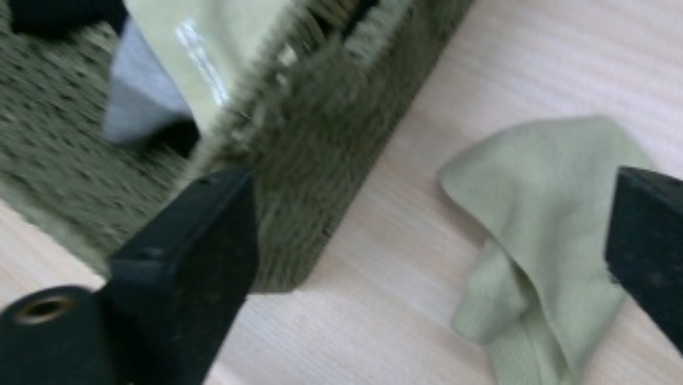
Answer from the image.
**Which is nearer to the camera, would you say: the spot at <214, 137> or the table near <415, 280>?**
the spot at <214, 137>

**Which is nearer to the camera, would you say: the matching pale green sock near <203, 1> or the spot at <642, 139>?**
the spot at <642, 139>

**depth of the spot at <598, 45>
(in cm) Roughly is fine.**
approximately 21cm

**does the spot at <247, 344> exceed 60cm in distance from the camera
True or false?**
false

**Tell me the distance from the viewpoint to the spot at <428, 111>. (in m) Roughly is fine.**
approximately 0.23m

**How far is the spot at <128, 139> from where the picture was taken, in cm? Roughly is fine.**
approximately 25cm

